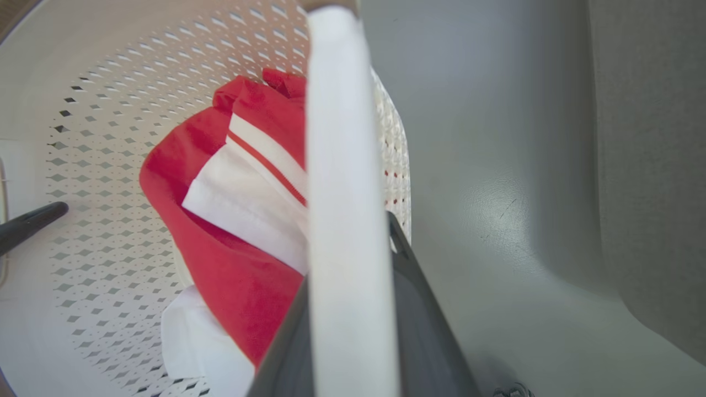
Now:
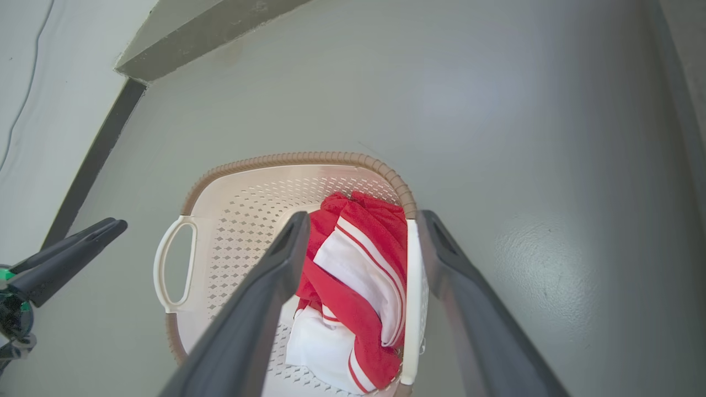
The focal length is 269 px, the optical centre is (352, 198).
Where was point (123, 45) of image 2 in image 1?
out of view
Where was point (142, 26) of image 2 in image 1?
out of view
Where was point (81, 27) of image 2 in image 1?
out of view
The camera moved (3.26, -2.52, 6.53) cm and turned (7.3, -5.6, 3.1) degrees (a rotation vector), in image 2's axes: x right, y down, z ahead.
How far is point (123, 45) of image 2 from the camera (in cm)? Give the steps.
Match in image 1: out of view, so can't triangulate
Depth by eye ≈ 64.7 cm
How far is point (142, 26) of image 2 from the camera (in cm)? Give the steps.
Match in image 1: out of view, so can't triangulate
Depth by eye ≈ 64.5 cm
